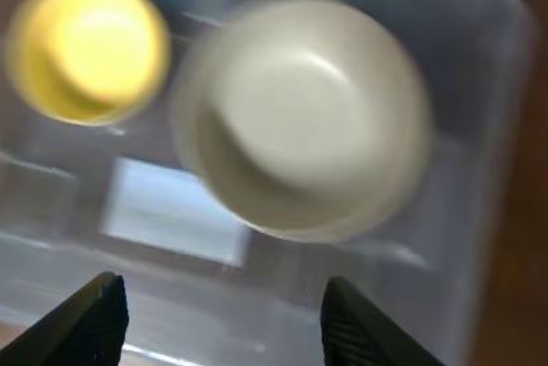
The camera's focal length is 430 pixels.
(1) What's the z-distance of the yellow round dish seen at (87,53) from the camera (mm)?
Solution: The yellow round dish seen at (87,53) sits about 379 mm away.
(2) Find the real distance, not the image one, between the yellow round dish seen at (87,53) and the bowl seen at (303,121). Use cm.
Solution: 19.8 cm
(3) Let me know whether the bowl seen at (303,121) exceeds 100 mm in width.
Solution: Yes.
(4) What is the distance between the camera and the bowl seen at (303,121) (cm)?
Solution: About 36.4 cm.
